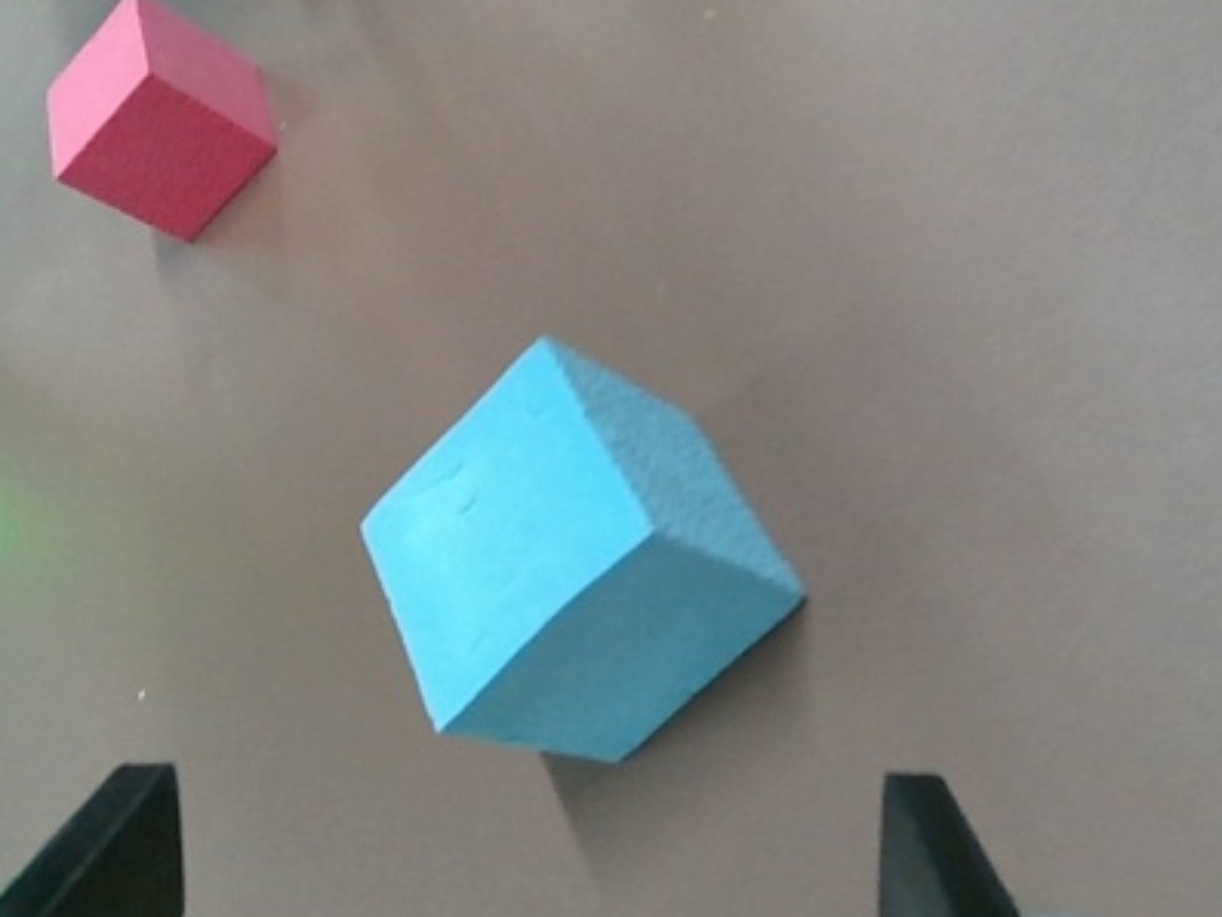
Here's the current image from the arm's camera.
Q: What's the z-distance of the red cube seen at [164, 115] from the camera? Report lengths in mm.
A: ~443 mm
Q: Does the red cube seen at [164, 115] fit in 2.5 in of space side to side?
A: no
